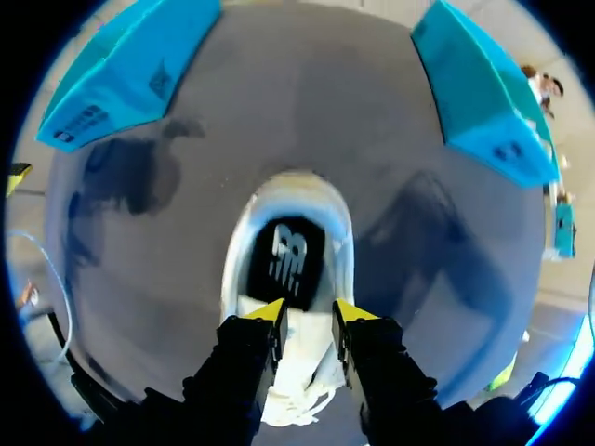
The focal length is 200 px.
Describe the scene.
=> A white shoe with a black insole sits on a round grey surface, with a black gripper with yellow tips reaching toward it. Two bright blue boxes stand near the far edge of the surface. Cables and a person are visible in the background.
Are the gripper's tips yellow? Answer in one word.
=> Yes
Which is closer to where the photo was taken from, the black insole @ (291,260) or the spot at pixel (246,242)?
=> spot at pixel (246,242)
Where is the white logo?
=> On the black insole inside the shoe
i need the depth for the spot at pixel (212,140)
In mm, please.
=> 191
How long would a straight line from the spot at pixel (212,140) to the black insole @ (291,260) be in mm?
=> 165
